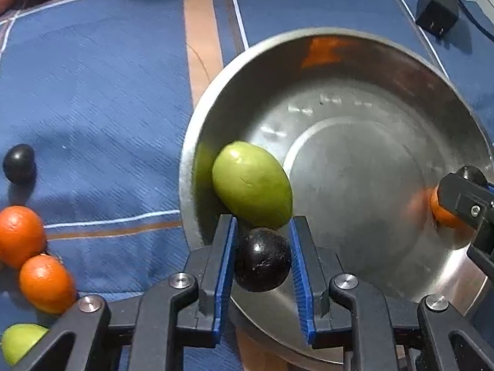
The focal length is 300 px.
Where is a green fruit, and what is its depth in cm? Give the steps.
Location: (249, 180)
Opposite edges: (228, 207), (280, 164)
Apparent size = √((280 - 228)² + (207 - 164)²) = 67 px
Actual size ≈ 3.6 cm
Depth = focal length × actual size / apparent size = 300 × 3.6 / 67 = 16.1 cm
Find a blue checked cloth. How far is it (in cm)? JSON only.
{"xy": [91, 76], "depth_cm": 19.8}
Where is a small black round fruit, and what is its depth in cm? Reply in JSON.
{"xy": [263, 260], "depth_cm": 10.0}
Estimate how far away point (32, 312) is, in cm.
12.9
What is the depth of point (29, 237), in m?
0.129
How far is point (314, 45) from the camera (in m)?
0.205
